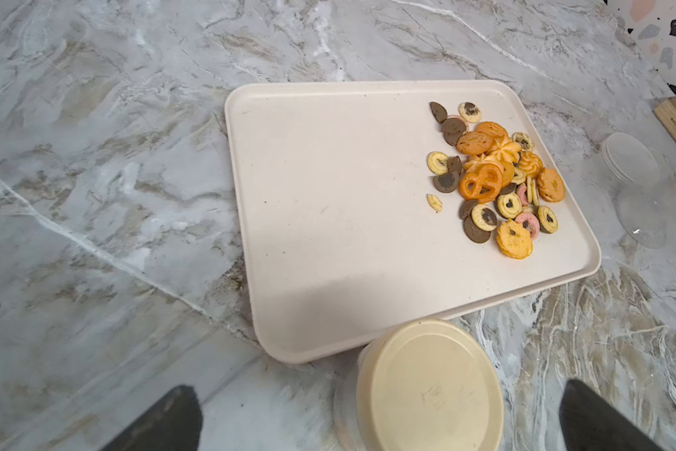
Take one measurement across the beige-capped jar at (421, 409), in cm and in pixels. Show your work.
Real span ~ 8.3 cm
Edge pixels: (357, 423), (501, 393)
Apparent span = sqrt((501 - 357)**2 + (423 - 393)**2) = 147 px
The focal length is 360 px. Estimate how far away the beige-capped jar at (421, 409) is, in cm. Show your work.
Distance = focal length * real span / apparent span = 360 * 8.3 / 147 = 20.3 cm
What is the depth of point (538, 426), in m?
0.32
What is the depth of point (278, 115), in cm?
37.8
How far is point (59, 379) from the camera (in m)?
0.24
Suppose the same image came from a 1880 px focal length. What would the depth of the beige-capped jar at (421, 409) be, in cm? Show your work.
Distance = focal length * real span / apparent span = 1880 * 8.3 / 147 = 106.1 cm
